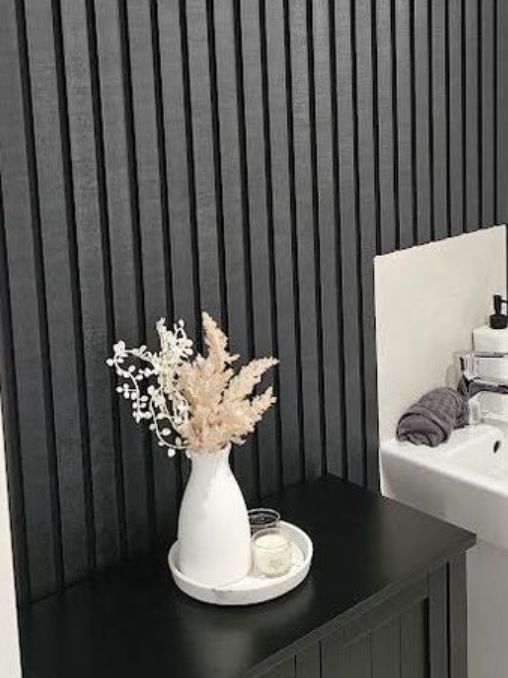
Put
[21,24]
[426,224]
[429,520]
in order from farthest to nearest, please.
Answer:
[426,224] → [429,520] → [21,24]

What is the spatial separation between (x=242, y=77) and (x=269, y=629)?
34.2 inches

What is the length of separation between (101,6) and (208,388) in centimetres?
59

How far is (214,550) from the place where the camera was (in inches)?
61.0

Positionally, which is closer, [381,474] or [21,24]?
[21,24]

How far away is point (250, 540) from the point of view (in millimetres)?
1594

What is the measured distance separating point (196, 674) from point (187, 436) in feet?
1.05

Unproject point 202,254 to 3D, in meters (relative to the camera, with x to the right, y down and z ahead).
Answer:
(-0.09, -0.14, 1.72)

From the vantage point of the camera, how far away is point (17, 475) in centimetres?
157

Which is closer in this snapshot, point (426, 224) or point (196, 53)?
point (196, 53)

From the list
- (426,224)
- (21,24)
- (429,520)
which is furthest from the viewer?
(426,224)

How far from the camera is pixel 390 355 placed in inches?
82.5

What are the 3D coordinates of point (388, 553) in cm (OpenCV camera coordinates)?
(21, 33, 167)

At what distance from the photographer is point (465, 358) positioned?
2.18 m

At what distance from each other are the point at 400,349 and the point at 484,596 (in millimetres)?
523

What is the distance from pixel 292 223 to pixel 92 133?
452mm

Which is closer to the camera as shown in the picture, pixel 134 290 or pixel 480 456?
pixel 134 290

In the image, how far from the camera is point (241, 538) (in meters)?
1.56

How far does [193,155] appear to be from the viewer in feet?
5.50

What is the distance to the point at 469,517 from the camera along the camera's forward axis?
1963mm

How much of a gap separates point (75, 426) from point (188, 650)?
373 millimetres

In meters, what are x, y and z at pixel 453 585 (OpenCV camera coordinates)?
(0.32, 0.39, 1.72)

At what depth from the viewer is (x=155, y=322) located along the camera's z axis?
1.68 metres
